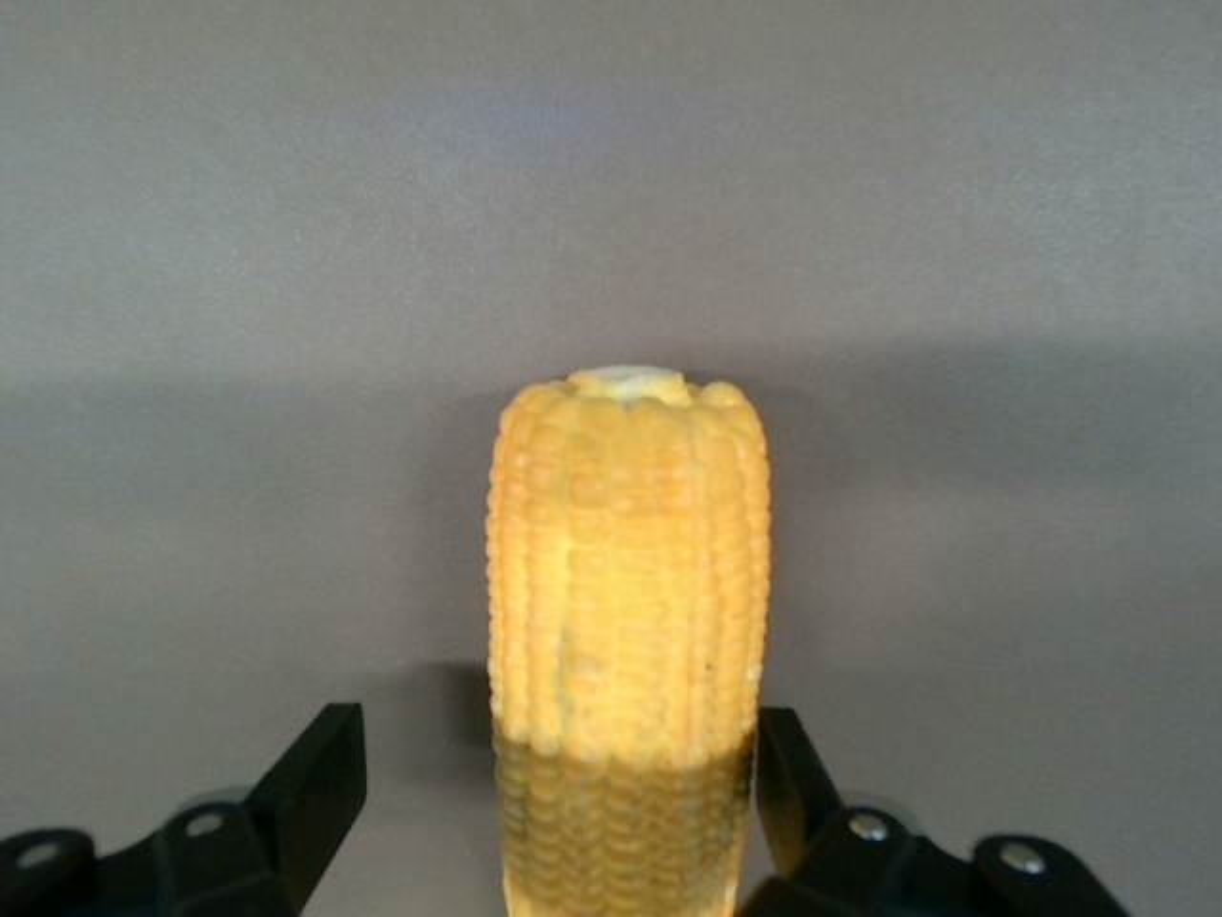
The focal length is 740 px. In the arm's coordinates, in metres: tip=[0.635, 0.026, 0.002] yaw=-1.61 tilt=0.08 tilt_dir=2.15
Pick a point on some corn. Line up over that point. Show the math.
Corn: pixel (627, 574)
Spot straight below the gripper: (567, 730)
Offset right in the image ≈ 0.015 m
Offset up in the image ≈ 0.049 m
Image right, in the arm's axes = (cos(yaw), sin(yaw)) = (cos(-1.61), sin(-1.61)) = (-0.039, -0.999)
Image up, in the arm's axes = (-sin(yaw), cos(yaw)) = (0.999, -0.039)
Move = offset right * image right + offset up * image up = 0.015 * (-0.039, -0.999) + 0.049 * (0.999, -0.039) = (0.048, -0.017) m
New position = tip + move = (0.635, 0.026) + (0.048, -0.017) = (0.683, 0.009) m
Length of the move = sqrt(0.048^2 + (-0.017)^2) = 0.051 m
Lined up before the move (within 0.02 m)? 0.051 >= 0.02, so no
